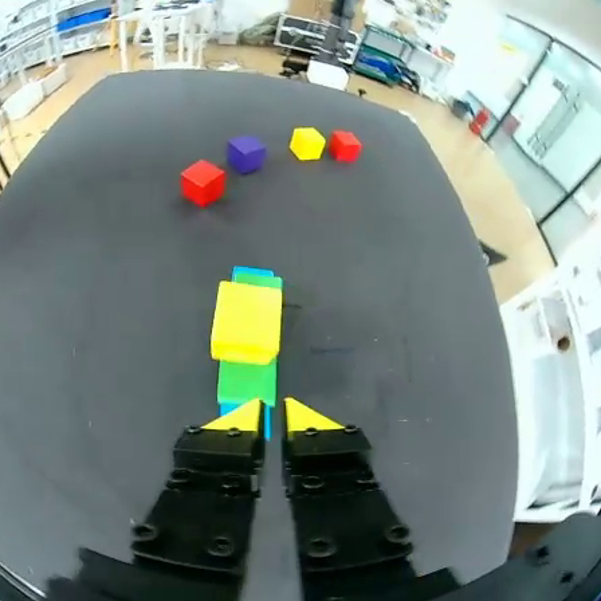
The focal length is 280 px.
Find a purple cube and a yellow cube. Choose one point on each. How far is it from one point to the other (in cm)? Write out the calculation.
Purple cube: at (246, 150), depth ≈ 26.5 cm
Yellow cube: at (246, 322), depth ≈ 12.3 cm
Gap across the image ≈ 16.6 cm
Depth gap = 26.5 − 12.3 = 14.2 cm
Distance = √(gap across the image² + depth gap²) = √(16.6² + 14.2²) = 21.8 cm
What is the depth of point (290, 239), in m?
0.261
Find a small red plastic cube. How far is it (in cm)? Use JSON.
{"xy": [201, 177], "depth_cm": 23.7}
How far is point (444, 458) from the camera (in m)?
0.199
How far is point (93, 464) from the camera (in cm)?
14.2
